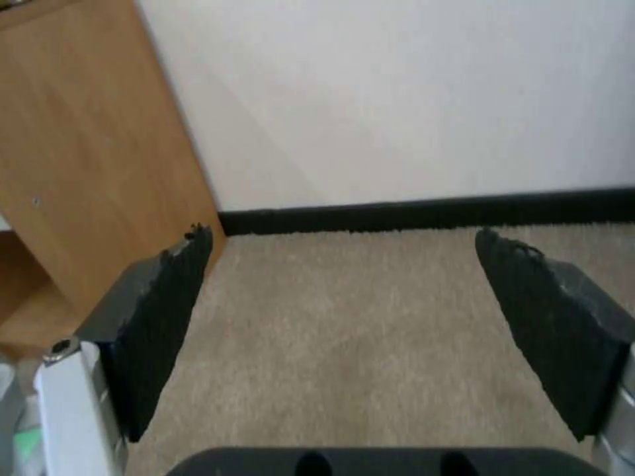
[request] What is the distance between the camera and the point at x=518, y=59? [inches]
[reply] About 17.0 in.
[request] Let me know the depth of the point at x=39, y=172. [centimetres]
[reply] About 42.5 cm.
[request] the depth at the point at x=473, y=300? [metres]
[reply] About 0.493 m.
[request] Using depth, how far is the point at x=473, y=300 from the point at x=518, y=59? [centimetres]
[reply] About 26.3 cm.
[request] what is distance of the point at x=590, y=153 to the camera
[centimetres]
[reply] About 47.0 cm.
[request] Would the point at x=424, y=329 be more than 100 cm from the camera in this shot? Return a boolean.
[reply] False
